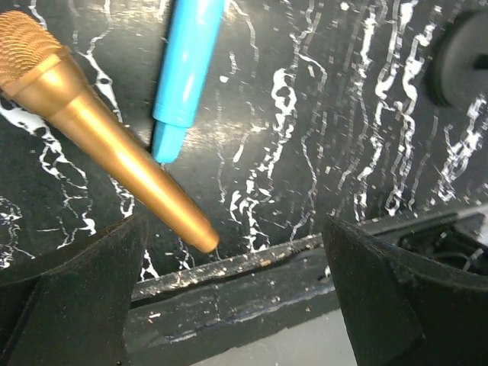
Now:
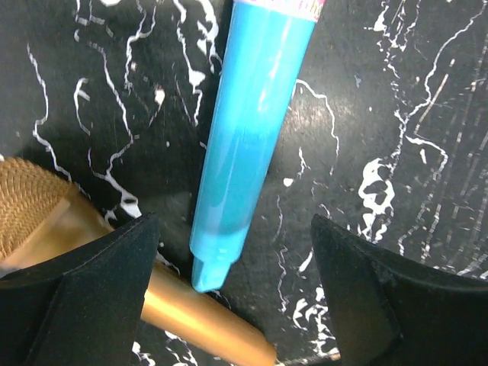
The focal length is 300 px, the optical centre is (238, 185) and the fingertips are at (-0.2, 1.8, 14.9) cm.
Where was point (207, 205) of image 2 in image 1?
[170, 72]
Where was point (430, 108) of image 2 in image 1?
[313, 35]
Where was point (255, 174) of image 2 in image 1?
[204, 54]
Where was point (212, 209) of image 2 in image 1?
[173, 74]
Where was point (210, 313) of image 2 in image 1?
[167, 182]
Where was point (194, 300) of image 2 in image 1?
[155, 168]
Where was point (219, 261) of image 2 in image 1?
[178, 122]
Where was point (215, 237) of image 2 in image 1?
[175, 98]
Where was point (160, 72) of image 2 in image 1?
out of view
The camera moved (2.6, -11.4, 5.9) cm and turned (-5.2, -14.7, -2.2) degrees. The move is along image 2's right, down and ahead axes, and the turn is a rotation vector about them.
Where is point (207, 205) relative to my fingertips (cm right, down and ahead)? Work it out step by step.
Match in image 1: (170, 72)
Lens distortion: small
With the camera's turn undone = (170, 72) rotated by (5.2, 14.7, 2.2) degrees = (252, 42)
Disparity in y = 42 - 205 = -163 px
Pixels from centre = 42 - 185 = -143 px
Depth = (focal length · move down - pixels from centre · move ahead) / disparity = (300 · (-11.4) - (-143) · 5.9) / (-163) = (-3420 - (-843.7)) / (-163) = -2576.3 / (-163) = 15.8 cm
Right of the camera = (x - centre x) · depth / focal length = (207 - 238) · 15.8 / 300 = -1.6 cm
Down from the camera = (y - centre y) · depth / focal length = (205 - 185) · 15.8 / 300 = 1.1 cm
Offset = (right, down, depth) - fingertips = (-1.6, 1.1, 15.8) - (-0.2, 1.8, 14.9) = (-1.4, -0.7, 0.9) cm
Between the fingers? maybe
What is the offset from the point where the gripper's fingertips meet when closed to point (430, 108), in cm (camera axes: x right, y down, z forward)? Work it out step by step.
Match in image 1: (313, 35)
Lens distortion: small
With the camera's turn undone = (313, 35) rotated by (5.2, 14.7, 2.2) degrees = (417, -15)
Disparity in y = -15 - 108 = -123 px
Pixels from centre = -15 - 185 = -200 px
Depth = (focal length · move down - pixels from centre · move ahead) / disparity = (300 · (-11.4) - (-200) · 5.9) / (-123) = (-3420 - (-1180)) / (-123) = -2240 / (-123) = 18.2 cm
Right of the camera ≈ 11.8 cm
Down from the camera ≈ -4.7 cm
Offset = (right, down, depth) - fingertips = (11.8, -4.7, 18.2) - (-0.2, 1.8, 14.9) = (12.0, -6.5, 3.3) cm
Between the fingers? no
